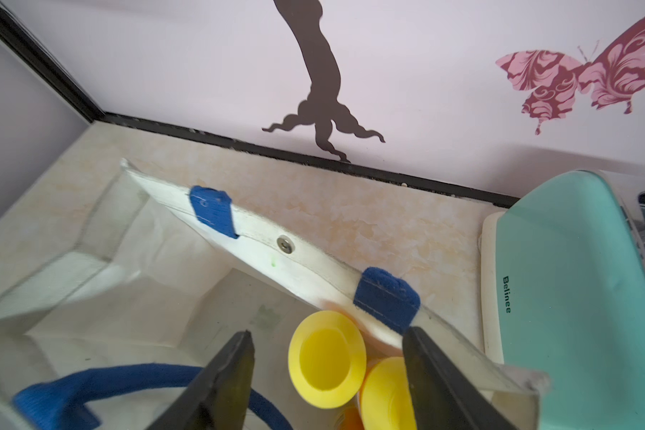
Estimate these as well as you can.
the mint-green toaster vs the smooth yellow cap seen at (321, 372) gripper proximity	smooth yellow cap
